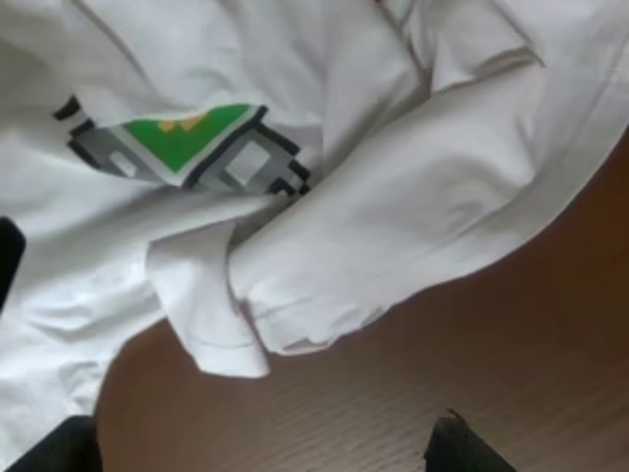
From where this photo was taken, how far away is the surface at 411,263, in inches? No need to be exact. 13 in
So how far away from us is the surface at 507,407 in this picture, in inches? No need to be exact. 15 in
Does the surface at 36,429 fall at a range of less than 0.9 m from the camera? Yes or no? yes
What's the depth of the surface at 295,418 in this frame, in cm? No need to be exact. 41 cm
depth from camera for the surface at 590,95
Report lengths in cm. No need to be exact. 36 cm
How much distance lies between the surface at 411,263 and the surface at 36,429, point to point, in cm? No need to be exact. 25 cm
